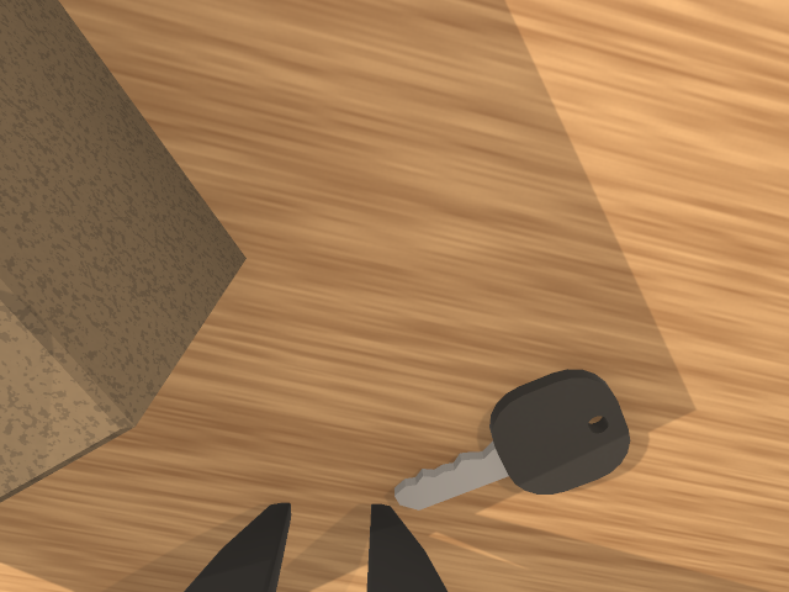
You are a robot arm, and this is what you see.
gap between jaw tips and the key? Use a full sentence.
Answer:
Right now, the key is 4.4 centimeters from the gripper tips.
Aligning with point (758, 545). Lateral correction? Vertical correction? Use a full sentence.
Answer:
Depth aside, aligning with point (758, 545) needs a move of 9.4 centimeters right and 1.5 centimeters down.
What's the remaining forward stroke to point (758, 545)? Use a full sentence.
Answer:
Depth-wise, along the approach, point (758, 545) lies in front of the fingers by 0.5 centimeters.
